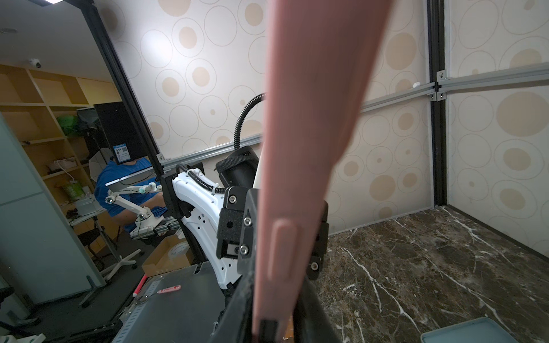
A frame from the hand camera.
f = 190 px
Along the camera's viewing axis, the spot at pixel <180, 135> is 27.7 inches out.
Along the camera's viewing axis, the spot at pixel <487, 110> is 21.7 inches out.
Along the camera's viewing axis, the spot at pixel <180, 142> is 28.0 inches out.
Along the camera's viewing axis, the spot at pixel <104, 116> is 28.7 inches out.
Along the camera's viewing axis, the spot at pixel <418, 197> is 31.3 inches out.
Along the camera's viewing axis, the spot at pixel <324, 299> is 20.9 inches out.
